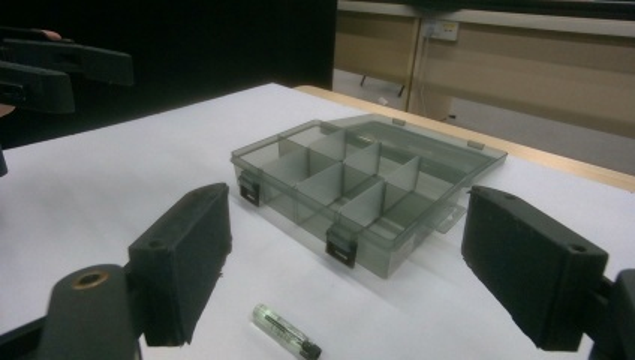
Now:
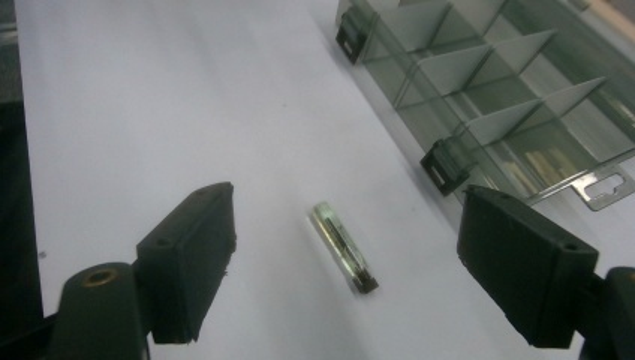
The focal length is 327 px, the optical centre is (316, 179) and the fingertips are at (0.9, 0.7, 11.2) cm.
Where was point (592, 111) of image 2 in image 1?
[431, 178]
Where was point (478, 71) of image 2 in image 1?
[344, 180]
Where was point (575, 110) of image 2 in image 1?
[420, 181]
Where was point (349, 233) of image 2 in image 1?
[287, 320]
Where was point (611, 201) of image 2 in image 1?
[453, 223]
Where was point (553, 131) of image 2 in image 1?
[415, 198]
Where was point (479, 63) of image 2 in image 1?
[341, 175]
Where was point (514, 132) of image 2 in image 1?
[385, 209]
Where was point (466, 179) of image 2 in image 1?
[356, 247]
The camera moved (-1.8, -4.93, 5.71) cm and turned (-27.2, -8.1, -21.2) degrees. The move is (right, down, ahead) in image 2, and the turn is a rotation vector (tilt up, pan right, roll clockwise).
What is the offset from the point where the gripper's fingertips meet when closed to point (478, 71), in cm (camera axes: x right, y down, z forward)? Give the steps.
Match in image 1: (344, 180)
Lens distortion: small
Corrected for the turn = (344, 180) rotated by (27.2, 8.1, 21.2) degrees = (426, 36)
Parallax in x = 426 - 478 = -52 px
Pixels from centre = 426 - 316 = 110 px
Depth = (focal length * move right - pixels from centre * move ahead) / parallax = (327 * (-1.8) - 110 * 5.71) / (-52) = (-588.6 - 628.1) / (-52) = -1216.7 / (-52) = 23.4 cm
Right of the camera = (x - centre x) * depth / focal length = (478 - 316) * 23.4 / 327 = 11.6 cm
Down from the camera = (y - centre y) * depth / focal length = (71 - 179) * 23.4 / 327 = -7.7 cm
Offset = (right, down, depth) - fingertips = (11.6, -7.7, 23.4) - (0.9, 0.7, 11.2) = (10.7, -8.4, 12.2) cm
Is that point where the fingertips would close? no
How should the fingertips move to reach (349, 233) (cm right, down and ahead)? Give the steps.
Match in image 1: (287, 320)
Lens distortion: small
Corrected for the turn = (287, 320) rotated by (27.2, 8.1, 21.2) degrees = (316, 150)
Parallax in y = 150 - 233 = -83 px
Pixels from centre = 150 - 179 = -29 px
Depth = (focal length * move down - pixels from centre * move ahead) / parallax = (327 * (-4.93) - (-29) * 5.71) / (-83) = (-1612.11 - (-165.59)) / (-83) = -1446.52 / (-83) = 17.4 cm
Right of the camera = (x - centre x) * depth / focal length = (349 - 316) * 17.4 / 327 = 1.8 cm
Down from the camera = (y - centre y) * depth / focal length = (233 - 179) * 17.4 / 327 = 2.9 cm
Offset = (right, down, depth) - fingertips = (1.8, 2.9, 17.4) - (0.9, 0.7, 11.2) = (0.9, 2.2, 6.2) cm
Is that point where the fingertips would close? no
